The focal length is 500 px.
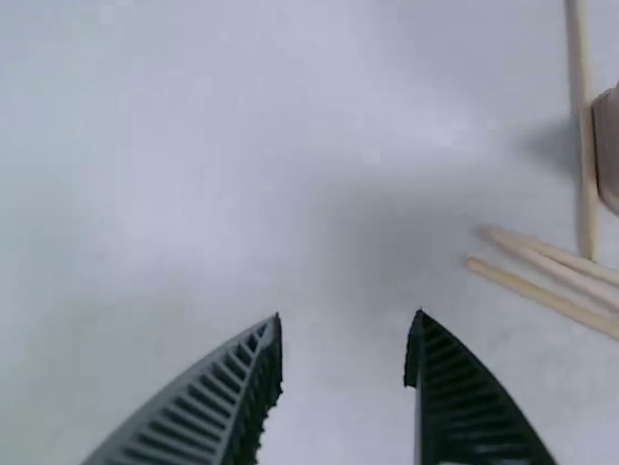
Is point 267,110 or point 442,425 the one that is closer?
point 442,425

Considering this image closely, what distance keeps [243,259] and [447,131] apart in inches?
3.92

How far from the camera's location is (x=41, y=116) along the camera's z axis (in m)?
0.21

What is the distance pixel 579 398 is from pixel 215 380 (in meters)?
0.14

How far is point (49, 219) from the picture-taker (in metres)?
0.20

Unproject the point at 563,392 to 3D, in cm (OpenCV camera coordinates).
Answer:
(9.0, 5.7, 18.0)

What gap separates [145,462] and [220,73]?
0.17 meters

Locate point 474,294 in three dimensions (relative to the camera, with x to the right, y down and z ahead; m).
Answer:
(0.062, 0.023, 0.190)

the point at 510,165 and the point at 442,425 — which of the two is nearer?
the point at 442,425

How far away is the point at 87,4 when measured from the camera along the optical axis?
23.2 cm

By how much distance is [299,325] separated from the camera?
0.19 m

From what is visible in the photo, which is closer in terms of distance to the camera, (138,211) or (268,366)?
(268,366)

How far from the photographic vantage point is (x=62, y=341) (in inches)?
7.35

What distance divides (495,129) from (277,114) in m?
0.09

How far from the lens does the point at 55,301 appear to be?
191 millimetres

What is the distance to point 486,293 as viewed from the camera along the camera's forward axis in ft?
0.62

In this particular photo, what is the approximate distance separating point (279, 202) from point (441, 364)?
4.39 inches

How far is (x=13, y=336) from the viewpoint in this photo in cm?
18.8

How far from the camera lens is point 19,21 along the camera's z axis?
0.755 ft

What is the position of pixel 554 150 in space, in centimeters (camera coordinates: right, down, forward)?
(10.0, -3.3, 20.7)

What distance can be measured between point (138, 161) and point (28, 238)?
0.173 feet
